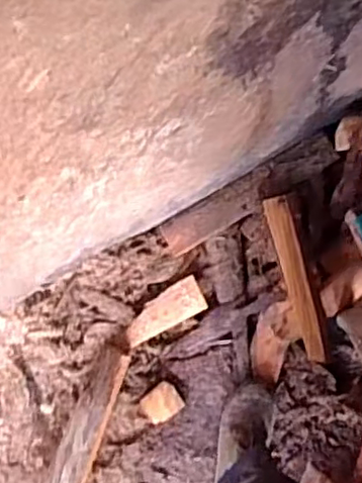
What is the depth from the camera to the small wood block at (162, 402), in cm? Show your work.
Edges: (143, 416), (176, 388)
Real span across the view ≈ 8.7 cm
Apparent span = √((176 - 143)² + (416 - 388)²) = 43 px
Focal length ≈ 620 px
Distance = focal length × real span / apparent span = 620 × 8.7 / 43 = 125.4 cm
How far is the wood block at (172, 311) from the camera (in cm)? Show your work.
Edges: (126, 332), (201, 291)
Real span across the view ≈ 17.4 cm
Apparent span = √((201 - 126)² + (332 - 291)²) = 85 px
Distance = focal length × real span / apparent span = 620 × 17.4 / 85 = 126.9 cm
